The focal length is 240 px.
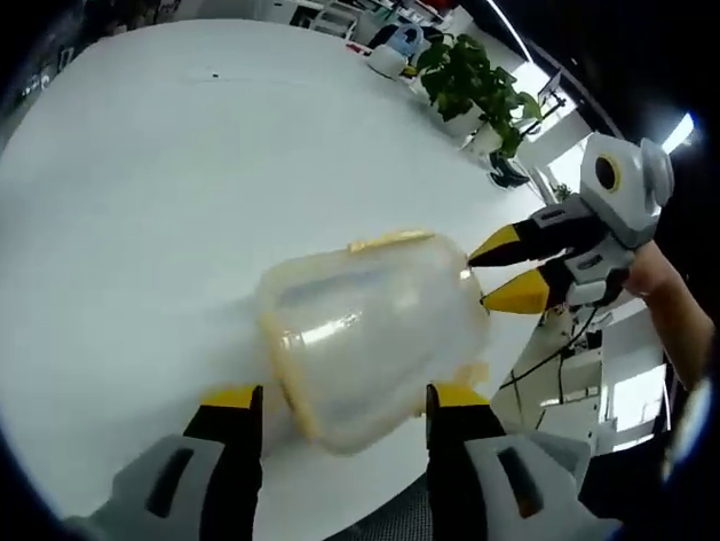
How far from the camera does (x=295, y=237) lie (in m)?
0.21

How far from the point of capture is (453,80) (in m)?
0.44

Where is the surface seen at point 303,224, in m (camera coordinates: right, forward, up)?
(-0.052, 0.217, 0.043)

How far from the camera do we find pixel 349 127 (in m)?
0.32

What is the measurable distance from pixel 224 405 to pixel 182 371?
0.08m

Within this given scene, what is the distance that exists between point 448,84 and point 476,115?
11.0 cm

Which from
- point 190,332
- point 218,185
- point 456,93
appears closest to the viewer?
point 190,332

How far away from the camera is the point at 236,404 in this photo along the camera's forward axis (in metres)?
0.08

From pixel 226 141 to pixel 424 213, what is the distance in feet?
0.87

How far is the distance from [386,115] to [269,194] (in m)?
0.34

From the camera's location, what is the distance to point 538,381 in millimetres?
1662

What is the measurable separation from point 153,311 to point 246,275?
8.1cm

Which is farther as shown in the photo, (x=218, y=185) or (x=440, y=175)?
(x=440, y=175)

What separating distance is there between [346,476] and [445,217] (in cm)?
35.1

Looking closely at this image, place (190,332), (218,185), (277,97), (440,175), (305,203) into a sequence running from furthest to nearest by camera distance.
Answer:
(440,175) → (277,97) → (305,203) → (218,185) → (190,332)

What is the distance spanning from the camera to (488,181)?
0.56 m

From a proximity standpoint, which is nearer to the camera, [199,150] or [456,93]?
[199,150]

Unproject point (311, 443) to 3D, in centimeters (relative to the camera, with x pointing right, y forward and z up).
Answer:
(-3.5, 14.5, -12.8)

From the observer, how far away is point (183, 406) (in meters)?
0.11

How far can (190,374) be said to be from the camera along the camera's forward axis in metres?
0.12

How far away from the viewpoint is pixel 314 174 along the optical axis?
248 mm

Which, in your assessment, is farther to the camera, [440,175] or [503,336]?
[440,175]

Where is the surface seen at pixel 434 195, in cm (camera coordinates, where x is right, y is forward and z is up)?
(11.7, 35.8, 11.8)
